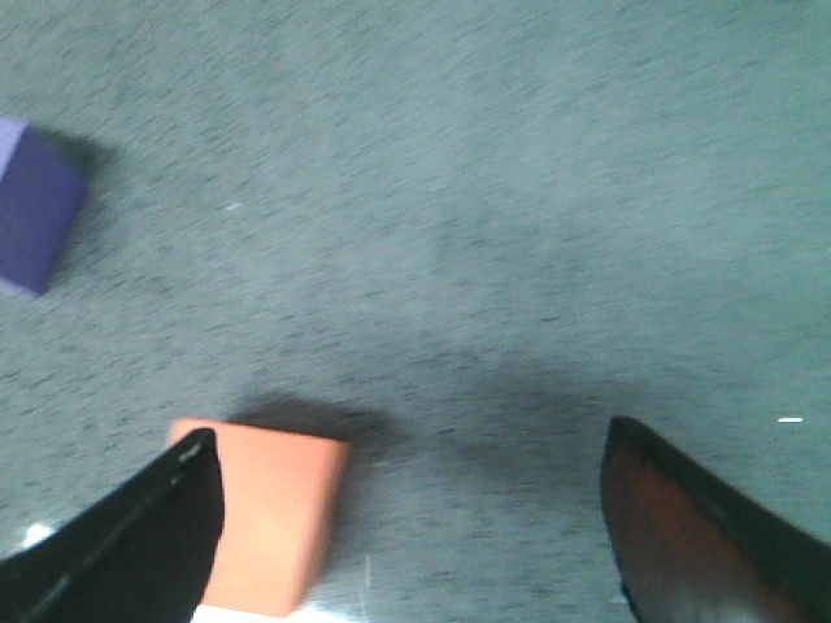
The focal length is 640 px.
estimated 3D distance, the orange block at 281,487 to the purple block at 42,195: 167 mm
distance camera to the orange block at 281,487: 229 mm
